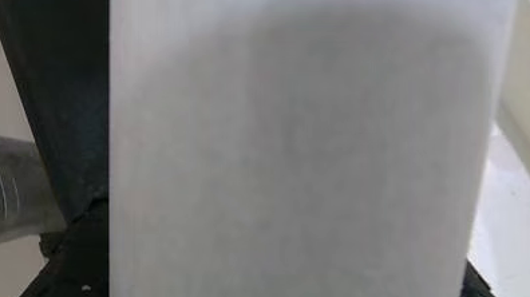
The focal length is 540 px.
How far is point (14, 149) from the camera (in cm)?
44.6
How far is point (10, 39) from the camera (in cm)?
17.2
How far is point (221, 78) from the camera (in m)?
0.05
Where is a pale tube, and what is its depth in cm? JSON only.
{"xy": [351, 135], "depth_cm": 5.1}
